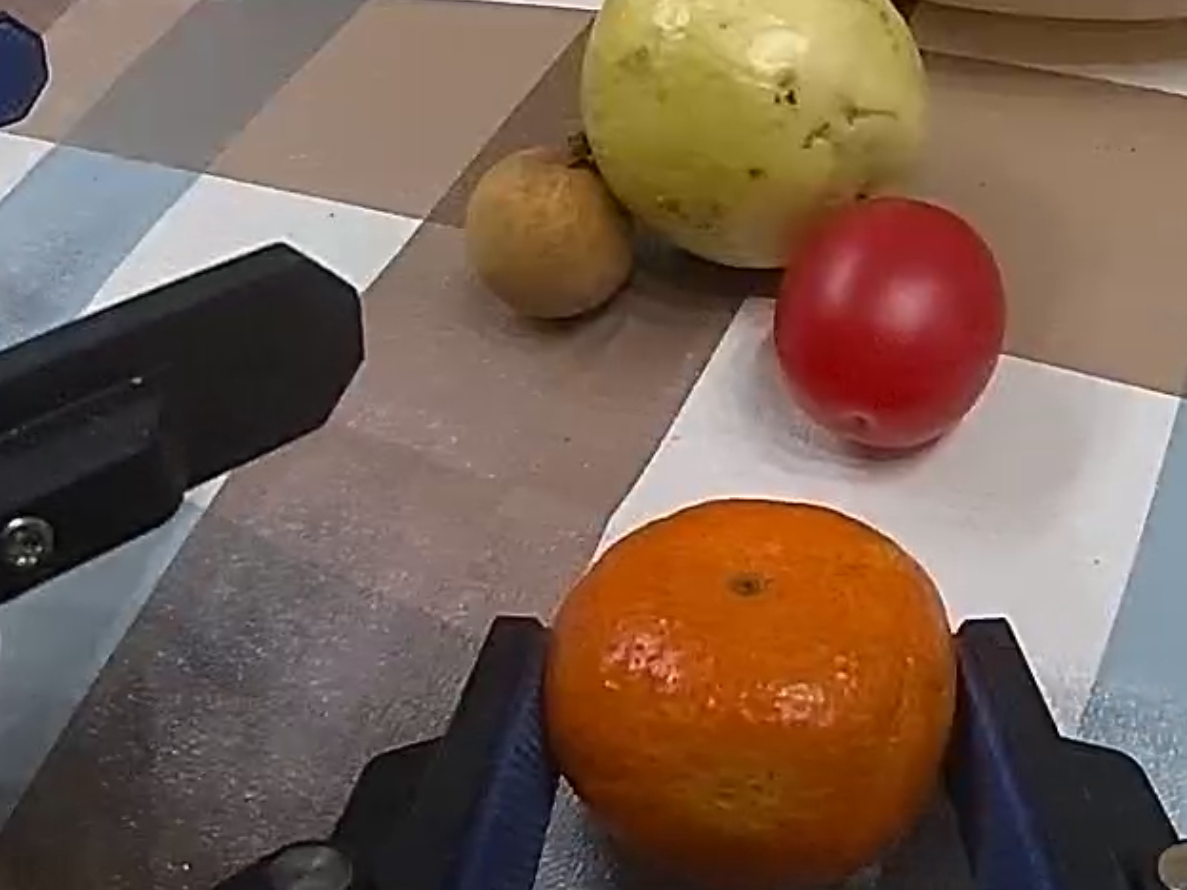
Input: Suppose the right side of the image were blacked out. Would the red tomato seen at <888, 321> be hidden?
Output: Yes.
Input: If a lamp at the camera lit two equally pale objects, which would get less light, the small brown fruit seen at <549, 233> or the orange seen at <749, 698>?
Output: The small brown fruit.
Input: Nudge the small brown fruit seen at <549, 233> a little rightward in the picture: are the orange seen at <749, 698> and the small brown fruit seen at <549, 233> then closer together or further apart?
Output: Closer together.
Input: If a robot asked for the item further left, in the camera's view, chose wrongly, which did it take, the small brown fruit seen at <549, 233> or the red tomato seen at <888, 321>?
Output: The red tomato.
